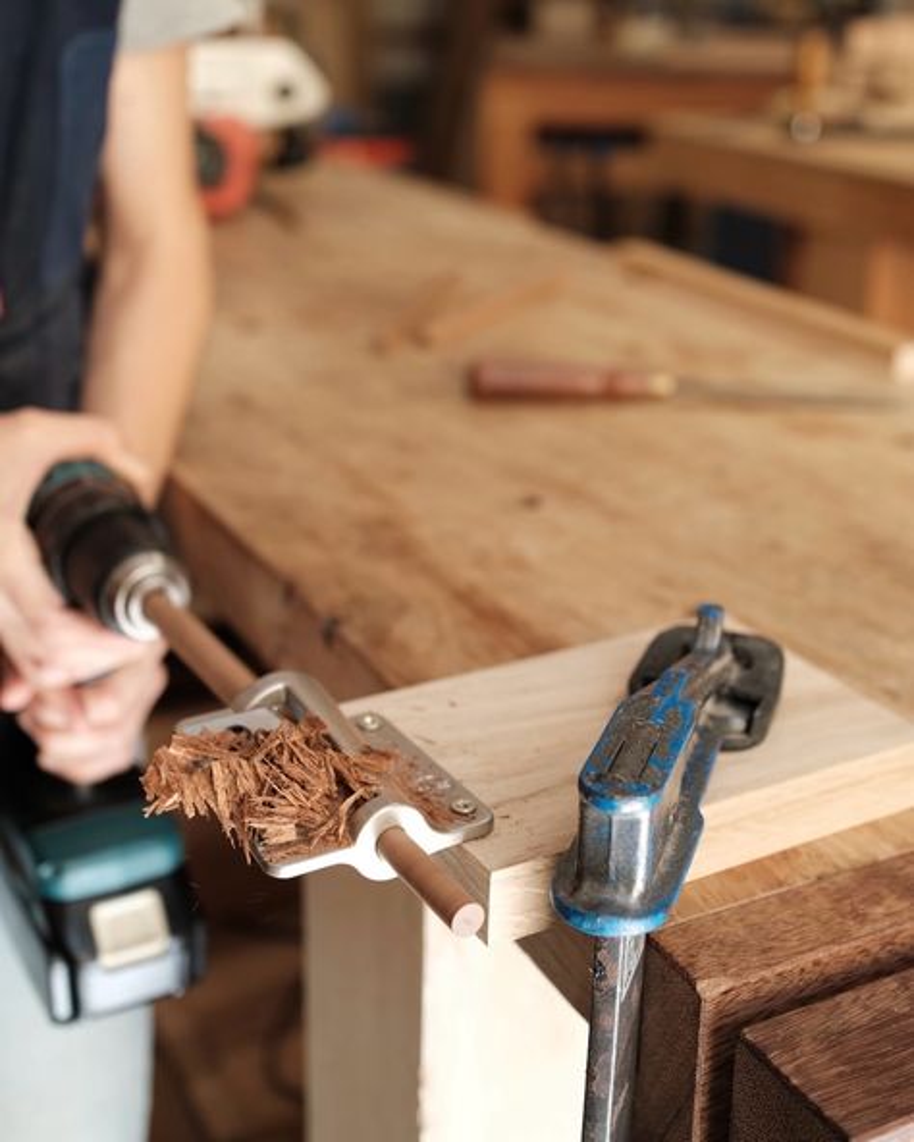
1. What gripper opening do I need for the rosewood dowel located at 238,681, in inches? Number only.
0.5
2. depth from camera for the rosewood dowel located at 238,681
Measure in inches. Number only.
31.8
